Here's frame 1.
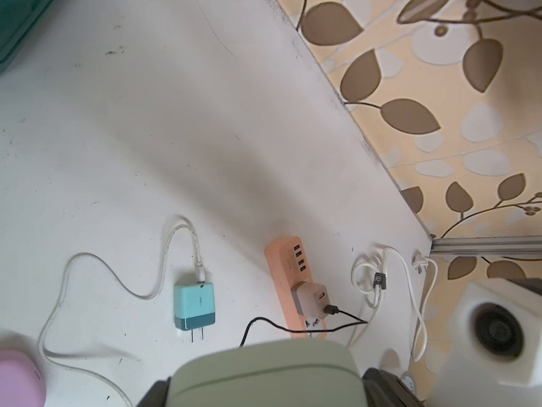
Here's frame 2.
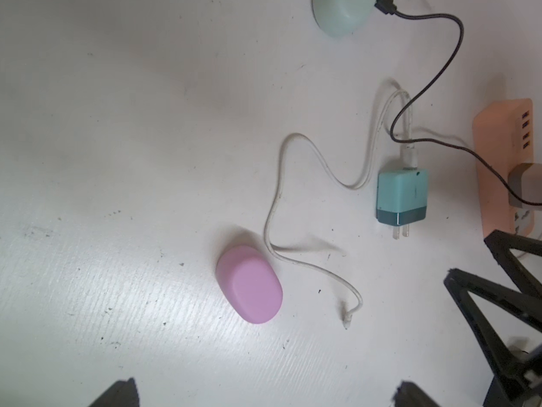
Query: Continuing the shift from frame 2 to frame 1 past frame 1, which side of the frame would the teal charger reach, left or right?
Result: left
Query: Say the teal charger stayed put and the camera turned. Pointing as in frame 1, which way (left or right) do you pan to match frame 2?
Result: left
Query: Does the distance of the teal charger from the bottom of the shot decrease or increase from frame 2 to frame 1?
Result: decrease
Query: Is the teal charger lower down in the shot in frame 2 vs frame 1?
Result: no
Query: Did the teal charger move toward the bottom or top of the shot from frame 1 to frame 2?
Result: top
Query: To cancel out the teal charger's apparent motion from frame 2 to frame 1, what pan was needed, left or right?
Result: left
